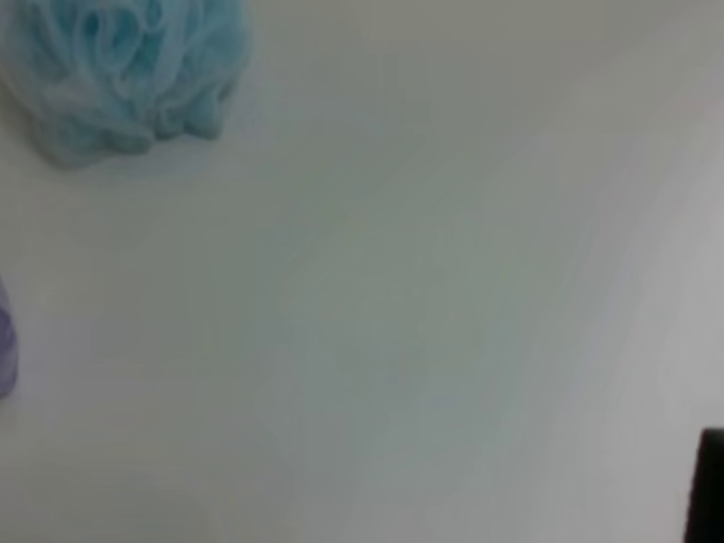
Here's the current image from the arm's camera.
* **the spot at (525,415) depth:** 403mm.
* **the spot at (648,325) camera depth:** 433mm.
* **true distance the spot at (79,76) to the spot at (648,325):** 300mm.
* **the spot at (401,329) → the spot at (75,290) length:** 160mm.
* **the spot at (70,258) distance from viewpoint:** 450mm.
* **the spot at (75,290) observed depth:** 439mm.
